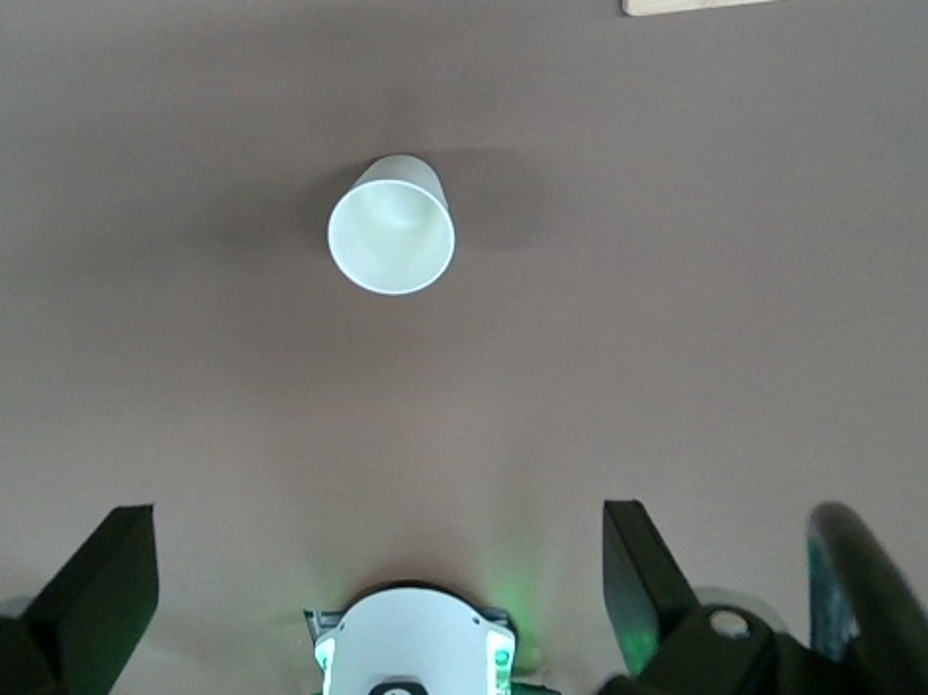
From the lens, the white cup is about 51.8 centimetres away.
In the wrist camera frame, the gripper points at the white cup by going up.
